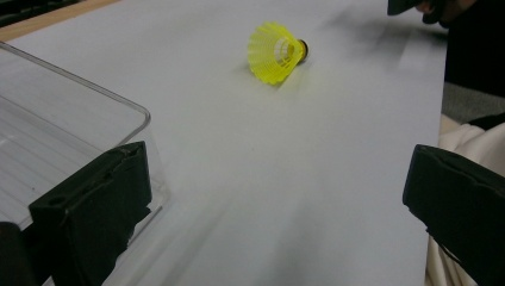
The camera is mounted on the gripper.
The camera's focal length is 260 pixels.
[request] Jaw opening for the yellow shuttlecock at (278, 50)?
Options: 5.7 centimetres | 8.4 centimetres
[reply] 5.7 centimetres
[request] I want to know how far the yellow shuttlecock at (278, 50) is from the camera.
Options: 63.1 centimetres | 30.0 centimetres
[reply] 30.0 centimetres
